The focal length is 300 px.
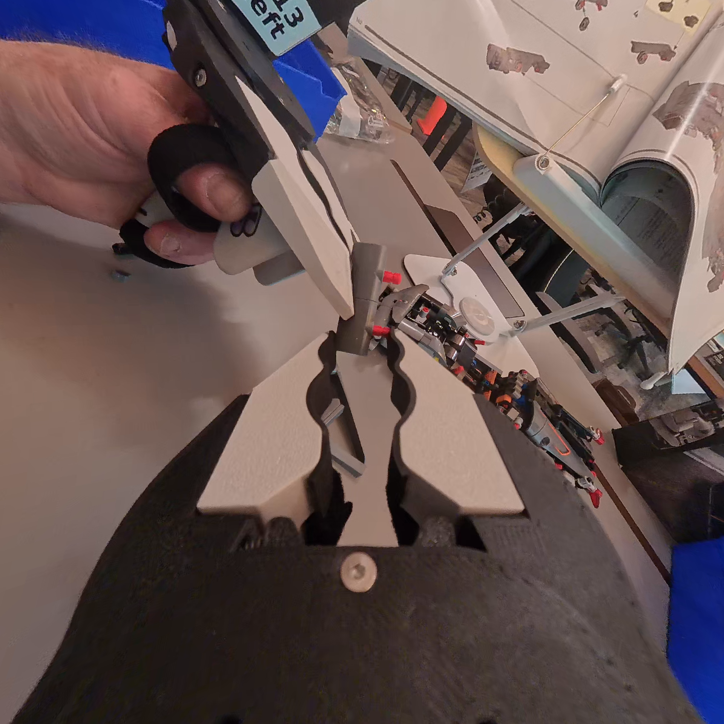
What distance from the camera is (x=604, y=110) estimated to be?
255 mm

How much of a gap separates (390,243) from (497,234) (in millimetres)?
2317

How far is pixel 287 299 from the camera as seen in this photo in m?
0.278

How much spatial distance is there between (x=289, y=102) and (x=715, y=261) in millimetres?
385

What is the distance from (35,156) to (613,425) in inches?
27.11

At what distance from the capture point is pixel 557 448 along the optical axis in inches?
11.00

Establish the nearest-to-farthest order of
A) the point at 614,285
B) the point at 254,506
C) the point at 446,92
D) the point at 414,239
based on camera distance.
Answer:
the point at 254,506
the point at 446,92
the point at 614,285
the point at 414,239

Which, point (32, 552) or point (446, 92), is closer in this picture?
point (32, 552)

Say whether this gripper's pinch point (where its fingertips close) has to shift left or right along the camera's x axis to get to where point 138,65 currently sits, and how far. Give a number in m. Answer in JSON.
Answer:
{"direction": "left", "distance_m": 0.103}

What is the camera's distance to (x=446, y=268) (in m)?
0.418

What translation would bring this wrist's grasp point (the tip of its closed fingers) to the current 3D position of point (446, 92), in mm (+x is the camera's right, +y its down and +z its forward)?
(69, -208, 99)

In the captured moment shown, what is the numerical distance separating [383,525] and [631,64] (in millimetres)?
425

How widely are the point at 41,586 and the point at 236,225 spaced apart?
177 millimetres

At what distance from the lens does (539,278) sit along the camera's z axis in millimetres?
876

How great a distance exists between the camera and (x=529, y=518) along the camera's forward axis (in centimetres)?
6.1

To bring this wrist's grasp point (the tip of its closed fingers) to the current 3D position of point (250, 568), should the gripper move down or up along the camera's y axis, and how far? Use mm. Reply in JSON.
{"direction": "down", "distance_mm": 49}

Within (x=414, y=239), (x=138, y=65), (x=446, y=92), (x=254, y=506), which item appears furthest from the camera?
(x=414, y=239)

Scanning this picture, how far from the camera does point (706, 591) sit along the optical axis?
1.050 feet

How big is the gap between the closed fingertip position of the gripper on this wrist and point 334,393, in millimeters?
99

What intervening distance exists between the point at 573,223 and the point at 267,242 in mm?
281

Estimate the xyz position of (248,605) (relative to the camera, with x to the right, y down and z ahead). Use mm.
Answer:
(-17, 36, 46)

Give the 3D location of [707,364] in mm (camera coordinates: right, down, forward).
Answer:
(1375, 8, 1210)

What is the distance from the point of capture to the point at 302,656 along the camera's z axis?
41 mm

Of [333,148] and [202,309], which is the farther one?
[333,148]

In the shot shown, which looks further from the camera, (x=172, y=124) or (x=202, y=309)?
(x=202, y=309)

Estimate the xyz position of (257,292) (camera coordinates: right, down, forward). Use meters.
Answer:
(-0.091, -0.061, 0.265)

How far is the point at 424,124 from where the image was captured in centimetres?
334.5
